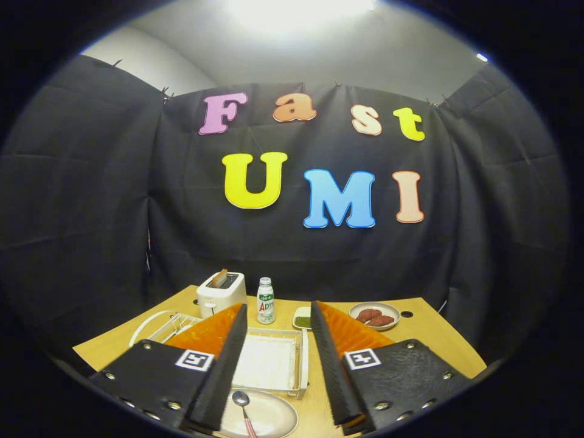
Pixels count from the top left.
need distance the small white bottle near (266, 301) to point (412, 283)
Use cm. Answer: They're about 74.0cm apart.
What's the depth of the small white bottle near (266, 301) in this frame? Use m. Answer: About 0.544m from the camera.
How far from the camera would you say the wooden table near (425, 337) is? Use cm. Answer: The camera is 38.6cm from the wooden table near (425, 337).
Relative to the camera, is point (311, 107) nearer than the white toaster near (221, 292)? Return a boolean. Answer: false
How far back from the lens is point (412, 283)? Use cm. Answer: It's about 81.6cm away.
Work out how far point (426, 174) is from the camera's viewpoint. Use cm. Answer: Depth: 85.0cm.
